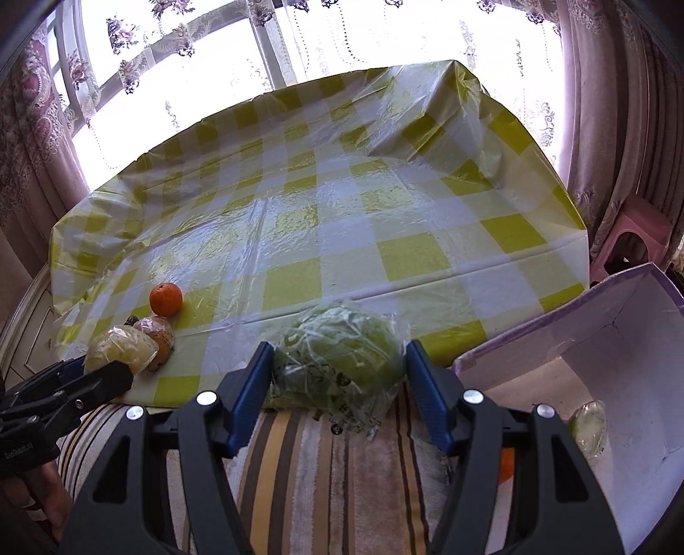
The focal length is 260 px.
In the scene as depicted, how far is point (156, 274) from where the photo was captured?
330mm

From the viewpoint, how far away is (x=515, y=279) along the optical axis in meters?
0.184

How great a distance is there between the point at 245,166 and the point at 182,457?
0.585m

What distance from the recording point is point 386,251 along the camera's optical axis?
0.242 metres

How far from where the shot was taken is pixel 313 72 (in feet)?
1.672

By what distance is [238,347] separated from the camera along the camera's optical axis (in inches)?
8.03

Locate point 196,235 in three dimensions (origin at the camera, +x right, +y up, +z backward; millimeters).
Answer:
(-235, 75, -377)

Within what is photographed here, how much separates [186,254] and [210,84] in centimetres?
53.8

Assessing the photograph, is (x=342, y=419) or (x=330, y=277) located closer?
(x=342, y=419)

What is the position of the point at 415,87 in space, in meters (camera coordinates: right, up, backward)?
(0.127, 0.330, -0.346)

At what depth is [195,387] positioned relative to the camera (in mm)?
184

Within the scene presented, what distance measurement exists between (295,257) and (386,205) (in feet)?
0.405

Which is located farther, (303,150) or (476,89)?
(303,150)

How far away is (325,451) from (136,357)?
128 millimetres

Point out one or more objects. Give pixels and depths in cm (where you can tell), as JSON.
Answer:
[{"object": "bench", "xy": [644, 219]}, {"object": "purple box", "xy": [569, 342]}, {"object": "striped cushion", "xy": [325, 470], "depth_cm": 12.7}]

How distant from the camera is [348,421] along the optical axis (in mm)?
100

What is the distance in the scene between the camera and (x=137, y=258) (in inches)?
15.62
